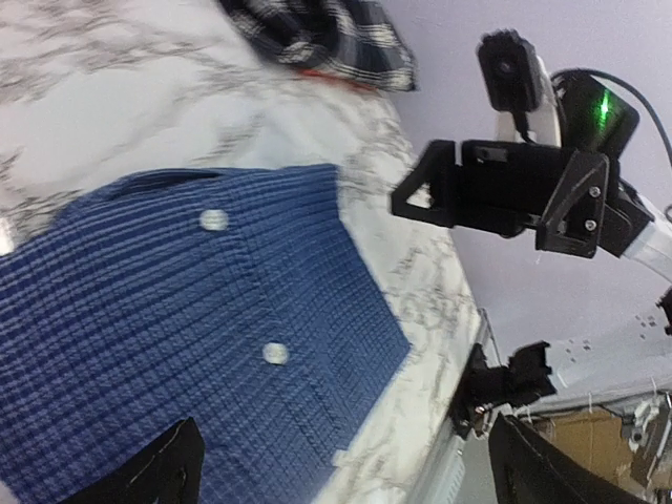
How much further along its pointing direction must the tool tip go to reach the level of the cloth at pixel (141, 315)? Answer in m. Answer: 0.063m ahead.
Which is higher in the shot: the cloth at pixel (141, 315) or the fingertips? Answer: In the shot, the cloth at pixel (141, 315) appears higher than the fingertips.
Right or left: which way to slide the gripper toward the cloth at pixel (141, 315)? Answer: Left, as far as I can tell.
